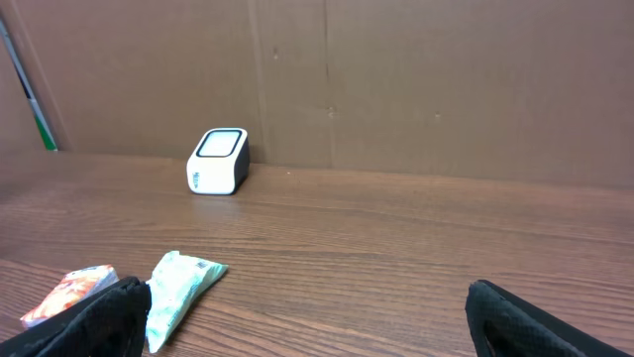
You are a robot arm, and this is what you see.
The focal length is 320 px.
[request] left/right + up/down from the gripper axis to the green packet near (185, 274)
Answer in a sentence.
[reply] Move the gripper 140 mm to the left and 168 mm down.
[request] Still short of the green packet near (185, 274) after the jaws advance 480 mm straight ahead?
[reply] no
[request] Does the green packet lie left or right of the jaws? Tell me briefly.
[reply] Left.
